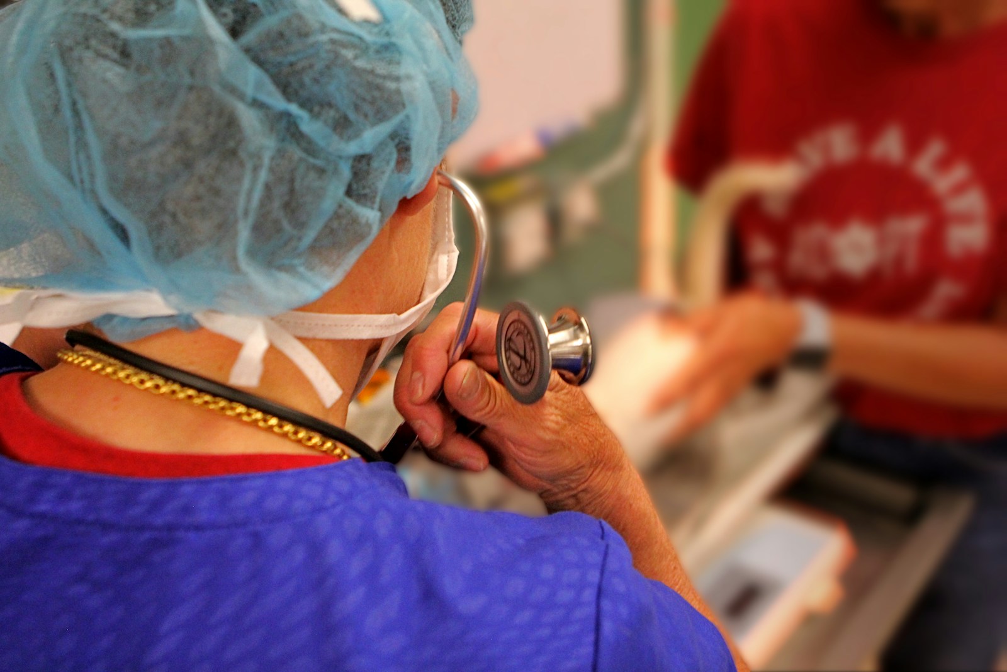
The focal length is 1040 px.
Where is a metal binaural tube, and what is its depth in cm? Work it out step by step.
Location: (478, 261)
Opposite edges: (453, 364), (469, 186)
Size in pixels = sqrt((469 - 453)^2 + (364 - 186)^2) = 179 px
Actual size ≈ 8.0 cm
Depth = focal length * actual size / size in pixels = 1040 * 8.0 / 179 = 46.5 cm
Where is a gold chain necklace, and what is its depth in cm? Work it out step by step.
Location: (199, 398)
Opposite edges: (60, 349), (348, 455)
Size in pixels = sqrt((348 - 60)^2 + (455 - 349)^2) = 307 px
Actual size ≈ 12.2 cm
Depth = focal length * actual size / size in pixels = 1040 * 12.2 / 307 = 41.3 cm
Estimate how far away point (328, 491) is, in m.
0.395
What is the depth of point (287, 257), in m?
0.406
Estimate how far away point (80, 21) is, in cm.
37.9
